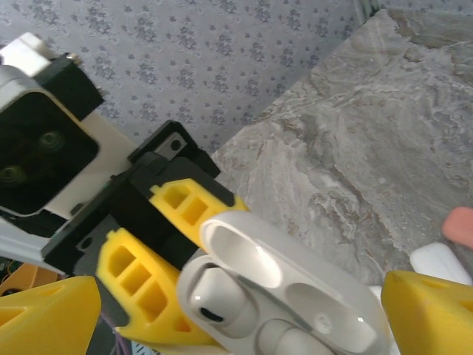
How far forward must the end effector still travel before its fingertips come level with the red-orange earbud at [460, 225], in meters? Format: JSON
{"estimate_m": 0.202}
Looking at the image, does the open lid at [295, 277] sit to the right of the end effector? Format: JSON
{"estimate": true}
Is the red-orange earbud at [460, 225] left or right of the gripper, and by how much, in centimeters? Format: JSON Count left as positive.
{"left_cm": -25.4}
